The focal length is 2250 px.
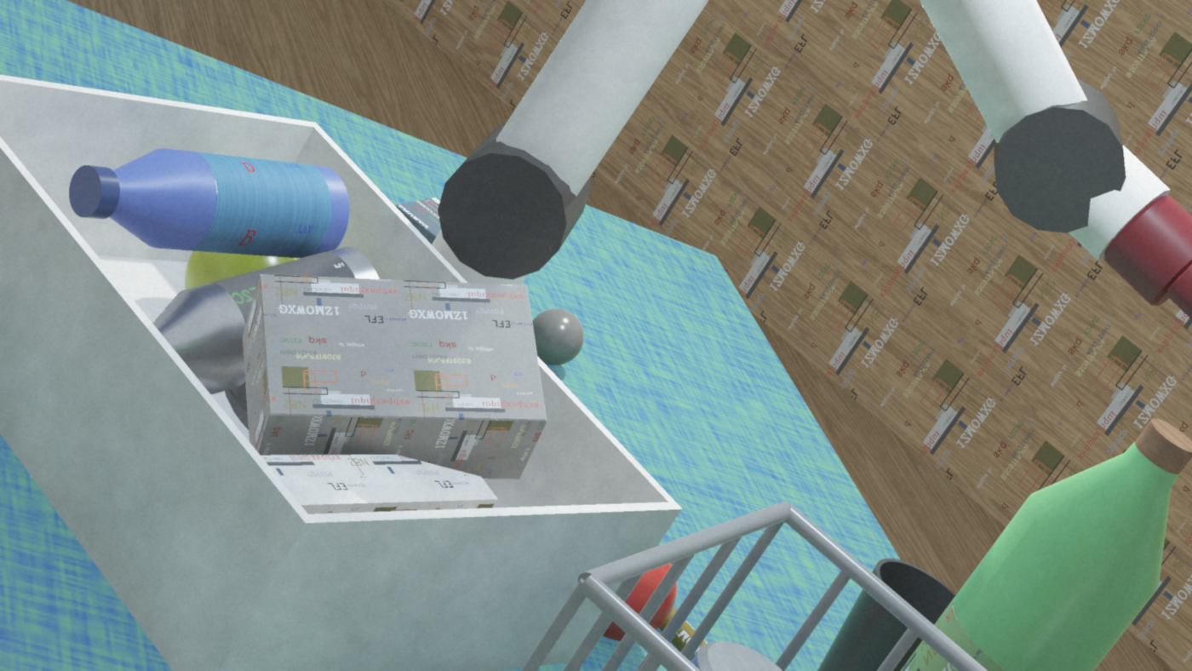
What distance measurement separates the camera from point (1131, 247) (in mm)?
1462

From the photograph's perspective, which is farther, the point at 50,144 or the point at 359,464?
the point at 50,144

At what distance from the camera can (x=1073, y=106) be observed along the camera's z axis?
1457 mm

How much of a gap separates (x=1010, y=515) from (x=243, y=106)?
10.058 ft

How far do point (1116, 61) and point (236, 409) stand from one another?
11.073ft

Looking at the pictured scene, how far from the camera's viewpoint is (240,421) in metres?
1.376

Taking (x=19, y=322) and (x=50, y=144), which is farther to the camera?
(x=50, y=144)

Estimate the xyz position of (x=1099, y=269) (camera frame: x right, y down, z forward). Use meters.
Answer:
(1.001, -0.131, 4.472)

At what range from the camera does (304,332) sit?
4.027 feet

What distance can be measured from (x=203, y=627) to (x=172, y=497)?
0.227ft

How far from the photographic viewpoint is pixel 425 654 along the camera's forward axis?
1232mm

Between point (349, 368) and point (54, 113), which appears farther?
point (54, 113)

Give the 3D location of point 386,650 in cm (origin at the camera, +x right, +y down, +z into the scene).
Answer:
(-11.2, 16.8, 120.3)

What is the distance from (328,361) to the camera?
48.07 inches

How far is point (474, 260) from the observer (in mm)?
1464

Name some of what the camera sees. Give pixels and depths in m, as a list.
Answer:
- ball (558,336): 1.669 m
- box (394,371): 1.229 m

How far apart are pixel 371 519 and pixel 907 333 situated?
366.8 centimetres

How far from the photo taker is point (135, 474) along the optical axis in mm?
1160
